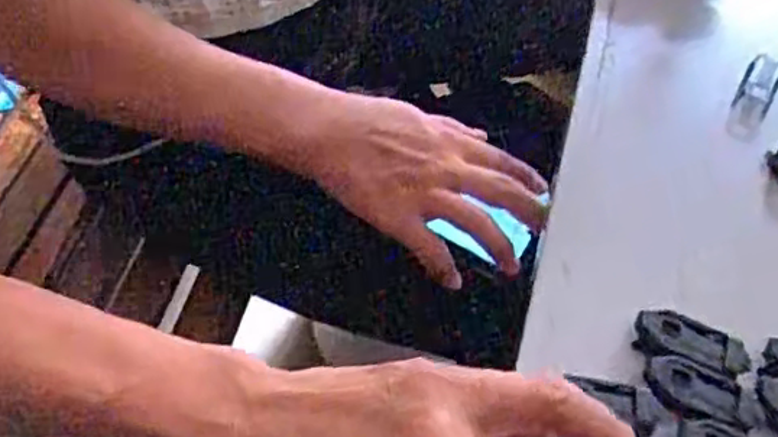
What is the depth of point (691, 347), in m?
0.379
